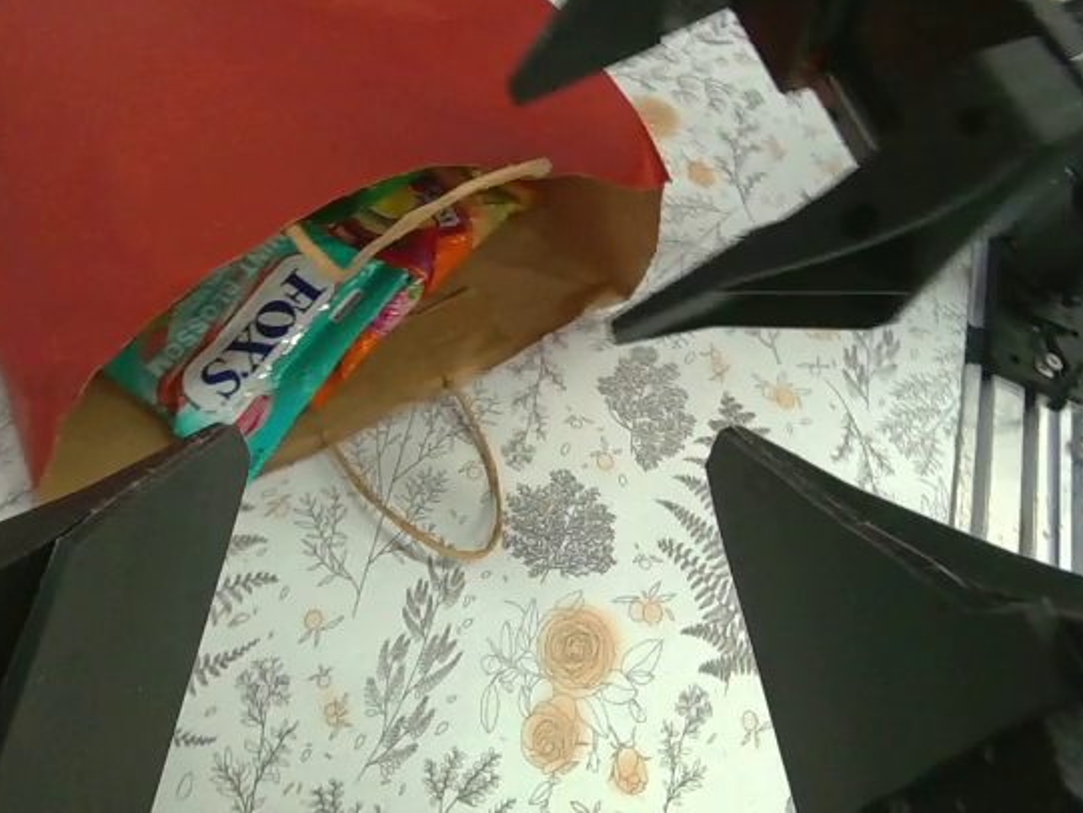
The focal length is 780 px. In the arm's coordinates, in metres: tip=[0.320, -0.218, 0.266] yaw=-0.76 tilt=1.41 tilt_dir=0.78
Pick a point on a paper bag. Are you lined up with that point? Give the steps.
Paper bag: pixel (121, 93)
Going straight down, the gripper lands at: (407, 653)
Offset right in the image: about -0.131 m
Offset up in the image: about 0.184 m
Image right, in the arm's axes = (cos(yaw), sin(yaw)) = (cos(-0.76), sin(-0.76)) = (0.725, -0.689)
Image up, in the arm's axes = (-sin(yaw), cos(yaw)) = (0.689, 0.725)
Move = offset right * image right + offset up * image up = -0.131 * (0.725, -0.689) + 0.184 * (0.689, 0.725) = (0.032, 0.224) m
Target = tip + move = (0.320, -0.218) + (0.032, 0.224) = (0.352, 0.006) m
Length of the move = sqrt(0.032^2 + 0.224^2) = 0.226 m
Lined up (within 0.02 m)? 0.226 >= 0.02, so no
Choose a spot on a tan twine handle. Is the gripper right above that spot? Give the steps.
Tan twine handle: pixel (423, 537)
Going straight down, the gripper lands at: (407, 653)
Offset right in the image: about 0.005 m
Offset up in the image: about 0.054 m
Image right, in the arm's axes = (cos(yaw), sin(yaw)) = (cos(-0.76), sin(-0.76)) = (0.725, -0.689)
Image up, in the arm's axes = (-sin(yaw), cos(yaw)) = (0.689, 0.725)
Move = offset right * image right + offset up * image up = 0.005 * (0.725, -0.689) + 0.054 * (0.689, 0.725) = (0.041, 0.036) m
Target = tip + move = (0.320, -0.218) + (0.041, 0.036) = (0.361, -0.182) m
Length of the move = sqrt(0.041^2 + 0.036^2) = 0.055 m
Lined up (within 0.02 m)? 0.055 >= 0.02, so no
